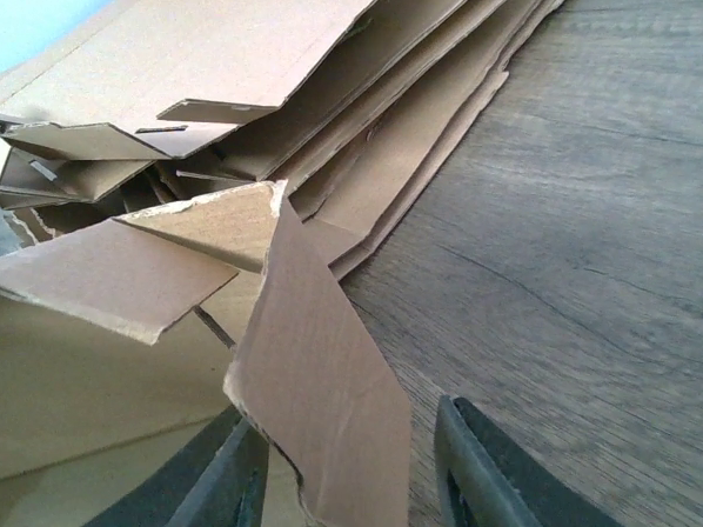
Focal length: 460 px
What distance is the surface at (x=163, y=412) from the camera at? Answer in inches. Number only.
7.3
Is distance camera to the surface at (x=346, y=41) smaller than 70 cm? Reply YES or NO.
YES
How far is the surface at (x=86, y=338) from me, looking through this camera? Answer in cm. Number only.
14.6
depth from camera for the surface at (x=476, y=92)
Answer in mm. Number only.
250
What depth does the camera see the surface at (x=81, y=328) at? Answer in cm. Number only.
14.3
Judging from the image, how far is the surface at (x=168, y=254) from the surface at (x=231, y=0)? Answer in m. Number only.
0.340
